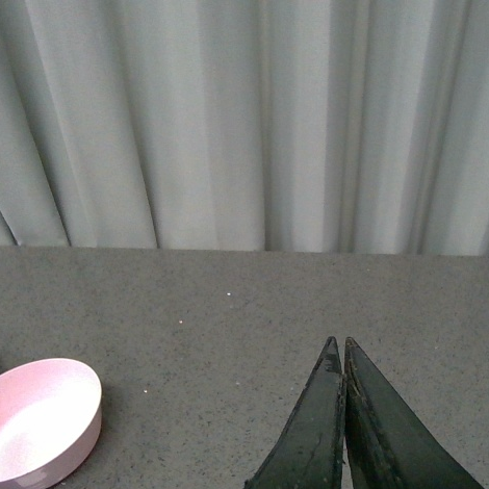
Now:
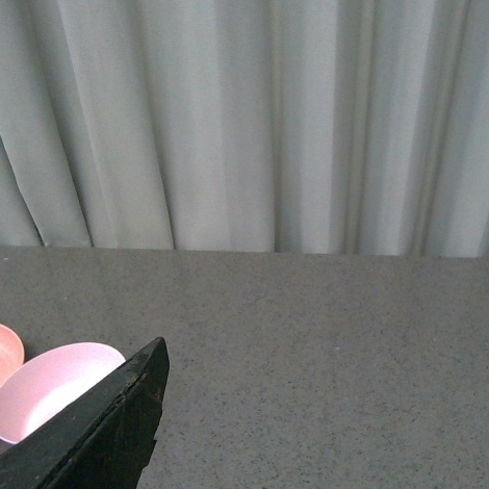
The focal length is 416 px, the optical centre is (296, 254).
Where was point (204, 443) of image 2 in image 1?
[186, 471]
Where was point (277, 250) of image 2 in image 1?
[267, 248]
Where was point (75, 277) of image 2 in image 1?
[50, 280]
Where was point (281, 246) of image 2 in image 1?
[271, 243]
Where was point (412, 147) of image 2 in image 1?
[411, 139]
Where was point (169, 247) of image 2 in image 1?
[152, 245]
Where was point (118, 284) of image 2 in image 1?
[96, 288]
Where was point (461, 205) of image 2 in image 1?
[462, 201]
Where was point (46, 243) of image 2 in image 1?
[19, 243]
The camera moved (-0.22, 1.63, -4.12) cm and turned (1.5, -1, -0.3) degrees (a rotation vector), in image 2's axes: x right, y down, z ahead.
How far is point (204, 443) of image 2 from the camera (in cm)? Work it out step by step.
Match in image 1: (186, 471)
Lens distortion: small
With the camera's turn undone = (186, 471) rotated by (-1.5, 1, 0.3) degrees = (191, 483)
Disparity in y = 483 − 443 = 40 px
Pixels from centre = 483 − 254 = 229 px
Depth = (focal length × move down − pixels from centre × move ahead) / disparity = (416 × 1.63 − 229 × (-4.12)) / 40 = (678.08 − (-943.48)) / 40 = 1621.56 / 40 = 40.5 cm
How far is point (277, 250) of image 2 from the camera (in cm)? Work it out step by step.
Match in image 1: (267, 248)
Lens distortion: small
With the camera's turn undone = (267, 248) rotated by (-1.5, 1, 0.3) degrees = (274, 259)
Disparity in y = 259 − 250 = 9 px, too small to triangulate
Depth by eye ≈ 74.3 cm
